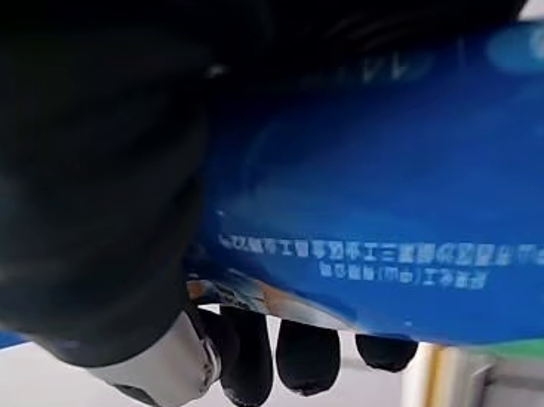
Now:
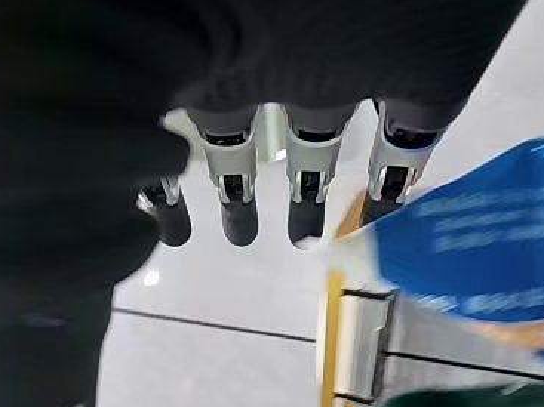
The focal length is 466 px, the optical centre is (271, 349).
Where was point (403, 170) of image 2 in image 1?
moved
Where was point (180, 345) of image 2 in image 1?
hidden
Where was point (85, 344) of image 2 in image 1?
on the gripper
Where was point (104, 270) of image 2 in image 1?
on the gripper
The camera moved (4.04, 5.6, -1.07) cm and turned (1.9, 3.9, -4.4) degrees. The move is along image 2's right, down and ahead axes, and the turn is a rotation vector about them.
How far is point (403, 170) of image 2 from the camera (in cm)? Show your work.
Match in image 1: it moved, so can't triangulate
Estimated depth ≈ 14.1 cm
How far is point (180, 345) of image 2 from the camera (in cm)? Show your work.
Match in image 1: hidden, so can't triangulate
Estimated depth ≈ 70.2 cm
